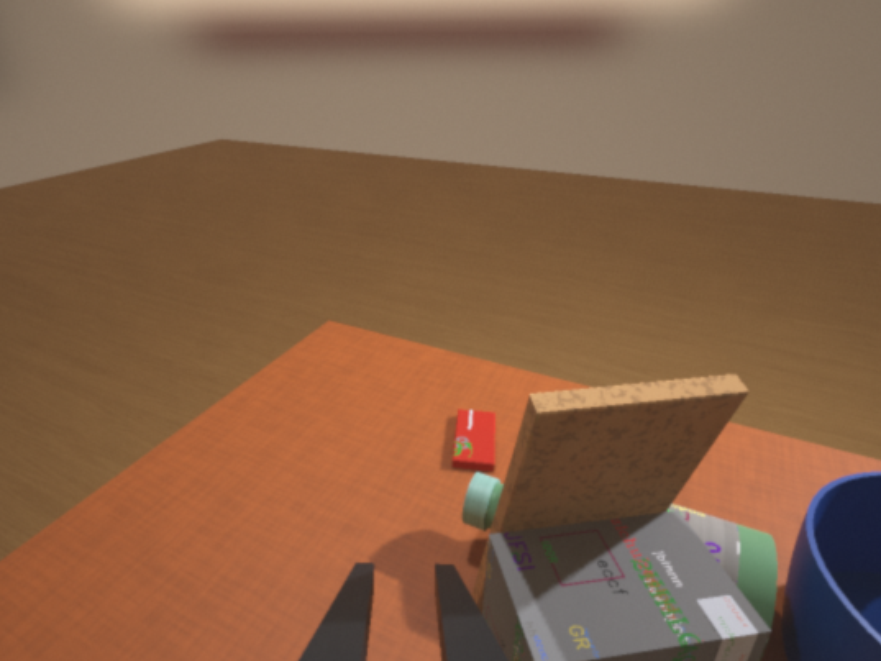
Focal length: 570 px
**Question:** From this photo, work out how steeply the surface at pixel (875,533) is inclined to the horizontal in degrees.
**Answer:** 84

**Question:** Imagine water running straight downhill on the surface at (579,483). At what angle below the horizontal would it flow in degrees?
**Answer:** 74

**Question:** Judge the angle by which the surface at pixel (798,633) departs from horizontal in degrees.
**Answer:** 83

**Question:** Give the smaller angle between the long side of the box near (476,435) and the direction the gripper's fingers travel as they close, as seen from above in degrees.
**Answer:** 82

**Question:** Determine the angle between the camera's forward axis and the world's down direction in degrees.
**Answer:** 61

